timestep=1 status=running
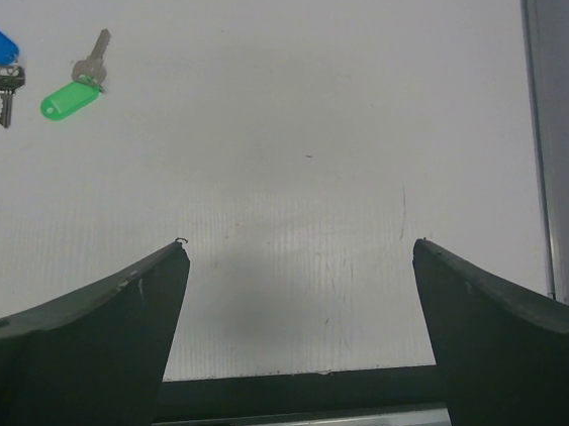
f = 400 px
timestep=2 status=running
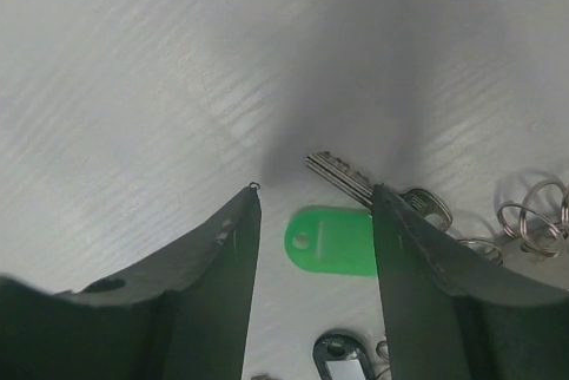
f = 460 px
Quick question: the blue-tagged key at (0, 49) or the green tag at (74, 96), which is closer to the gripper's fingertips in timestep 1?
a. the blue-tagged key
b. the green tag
b.

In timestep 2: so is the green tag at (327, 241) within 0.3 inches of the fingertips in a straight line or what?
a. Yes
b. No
b.

